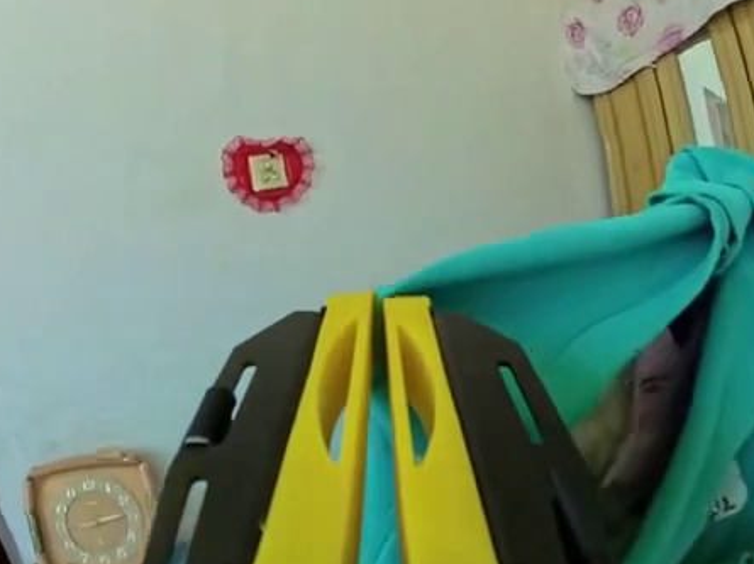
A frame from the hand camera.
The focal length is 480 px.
The small red ornament width? No need to be exact.
Answer:
1ft
Can you tell how far the small red ornament is from the camera? No need to be exact.
Answer:
5ft
